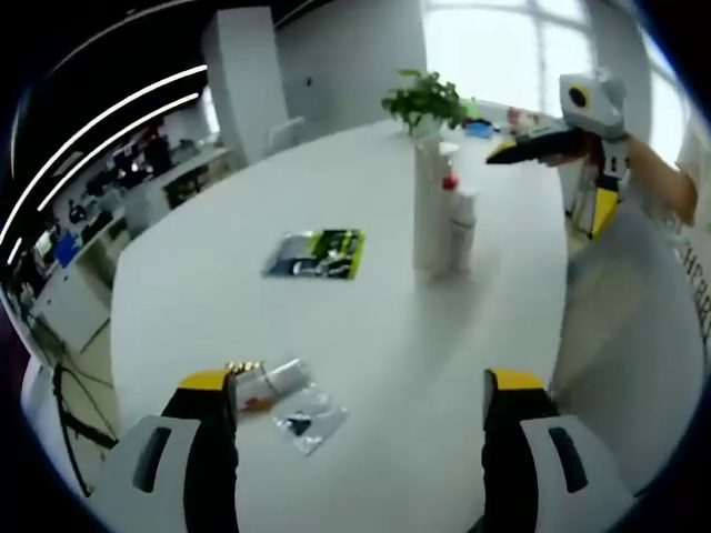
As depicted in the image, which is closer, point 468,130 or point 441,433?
point 441,433

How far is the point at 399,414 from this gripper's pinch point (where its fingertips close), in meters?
0.12

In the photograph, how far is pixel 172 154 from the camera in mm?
2265

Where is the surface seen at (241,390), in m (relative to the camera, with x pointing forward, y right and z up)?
(0.189, -0.118, -0.123)

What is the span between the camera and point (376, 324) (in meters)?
0.27

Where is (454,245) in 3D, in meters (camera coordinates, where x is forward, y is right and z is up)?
(0.282, 0.119, 0.025)

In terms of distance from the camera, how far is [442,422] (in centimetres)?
17.6

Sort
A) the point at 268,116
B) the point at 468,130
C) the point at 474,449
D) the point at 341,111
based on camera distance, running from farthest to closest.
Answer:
the point at 341,111
the point at 268,116
the point at 468,130
the point at 474,449

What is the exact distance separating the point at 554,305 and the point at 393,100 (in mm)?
1006

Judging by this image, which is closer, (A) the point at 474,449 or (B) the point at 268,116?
(A) the point at 474,449

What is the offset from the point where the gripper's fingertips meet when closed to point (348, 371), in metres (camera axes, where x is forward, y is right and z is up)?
(0.107, -0.011, -0.060)

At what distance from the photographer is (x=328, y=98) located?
2.58 meters

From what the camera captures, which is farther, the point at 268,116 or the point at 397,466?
the point at 268,116

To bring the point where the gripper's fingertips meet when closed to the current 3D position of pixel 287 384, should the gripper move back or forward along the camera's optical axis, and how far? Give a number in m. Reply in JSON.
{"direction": "forward", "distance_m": 0.088}

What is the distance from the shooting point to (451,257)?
0.971 ft

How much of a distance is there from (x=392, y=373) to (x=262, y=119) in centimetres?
303.5

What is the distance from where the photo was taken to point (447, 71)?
163.0cm

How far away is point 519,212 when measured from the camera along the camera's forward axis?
41.7cm

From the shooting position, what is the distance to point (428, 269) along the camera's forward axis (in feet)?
0.94

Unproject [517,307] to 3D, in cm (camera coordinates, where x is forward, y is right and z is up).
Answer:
(25.5, 20.2, -5.3)

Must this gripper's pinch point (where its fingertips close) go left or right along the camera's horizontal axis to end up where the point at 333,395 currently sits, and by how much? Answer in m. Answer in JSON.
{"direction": "left", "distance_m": 0.025}

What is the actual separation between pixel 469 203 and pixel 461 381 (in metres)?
0.19

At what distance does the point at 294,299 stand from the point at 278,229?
20.7 centimetres

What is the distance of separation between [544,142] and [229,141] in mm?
3172

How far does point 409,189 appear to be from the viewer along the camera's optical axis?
20.99 inches

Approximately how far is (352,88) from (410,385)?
314.0 centimetres

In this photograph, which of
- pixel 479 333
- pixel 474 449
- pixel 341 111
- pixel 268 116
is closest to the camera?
pixel 474 449
